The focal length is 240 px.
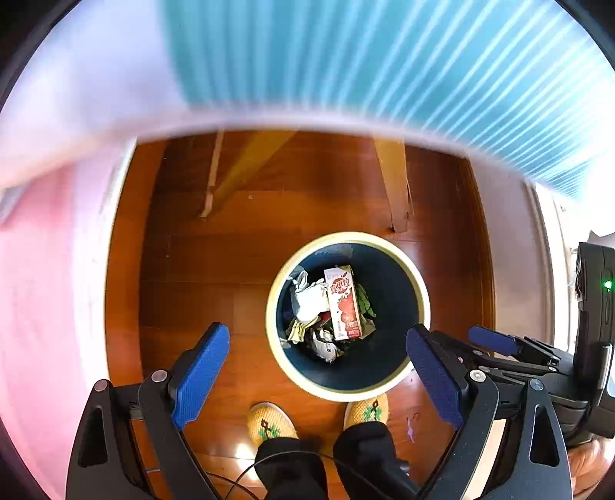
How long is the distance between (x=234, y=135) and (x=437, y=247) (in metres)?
0.681

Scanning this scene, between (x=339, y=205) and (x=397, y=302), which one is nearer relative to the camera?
(x=397, y=302)

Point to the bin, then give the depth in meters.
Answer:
(419,285), 0.340 meters

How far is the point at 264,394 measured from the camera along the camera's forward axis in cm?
51.7

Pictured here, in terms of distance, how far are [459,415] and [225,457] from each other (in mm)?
717

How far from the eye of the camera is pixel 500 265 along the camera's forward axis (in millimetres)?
559

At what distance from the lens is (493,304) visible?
580 millimetres

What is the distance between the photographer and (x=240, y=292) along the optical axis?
1.786ft

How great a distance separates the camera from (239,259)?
21.79 inches

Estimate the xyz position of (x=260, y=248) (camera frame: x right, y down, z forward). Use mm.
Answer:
(-139, -38, 565)

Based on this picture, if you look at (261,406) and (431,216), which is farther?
(431,216)

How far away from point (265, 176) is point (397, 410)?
0.755m

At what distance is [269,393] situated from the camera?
1.705 ft

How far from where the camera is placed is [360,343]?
0.463 m

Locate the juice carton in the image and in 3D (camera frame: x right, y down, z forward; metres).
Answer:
(342, 308), at (0.048, 0.083, 0.440)

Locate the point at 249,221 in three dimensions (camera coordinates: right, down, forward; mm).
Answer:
(-170, -108, 570)

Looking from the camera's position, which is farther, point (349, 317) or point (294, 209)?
point (294, 209)

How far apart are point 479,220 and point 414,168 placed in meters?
0.282

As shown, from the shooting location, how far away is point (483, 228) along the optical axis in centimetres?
63.5
